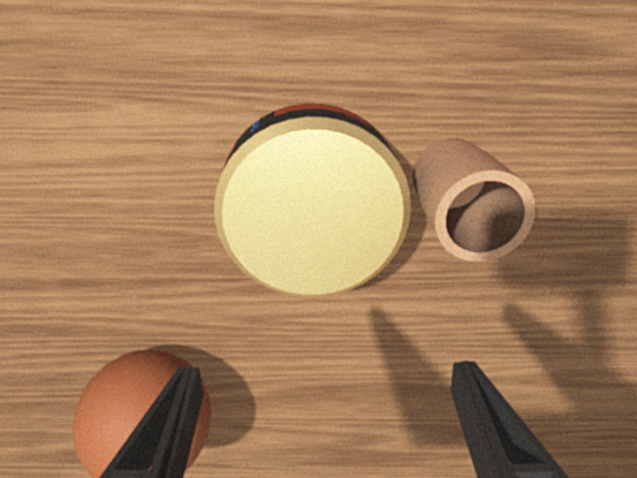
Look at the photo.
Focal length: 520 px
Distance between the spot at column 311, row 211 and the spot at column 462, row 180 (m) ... 0.062
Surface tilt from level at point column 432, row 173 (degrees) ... 88
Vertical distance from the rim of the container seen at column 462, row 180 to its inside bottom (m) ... 0.042
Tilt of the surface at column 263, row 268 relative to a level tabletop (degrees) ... 0
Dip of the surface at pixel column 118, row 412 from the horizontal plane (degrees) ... 50
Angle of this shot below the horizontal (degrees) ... 63
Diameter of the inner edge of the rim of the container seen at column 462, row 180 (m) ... 0.031
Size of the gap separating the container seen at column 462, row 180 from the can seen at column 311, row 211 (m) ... 0.005
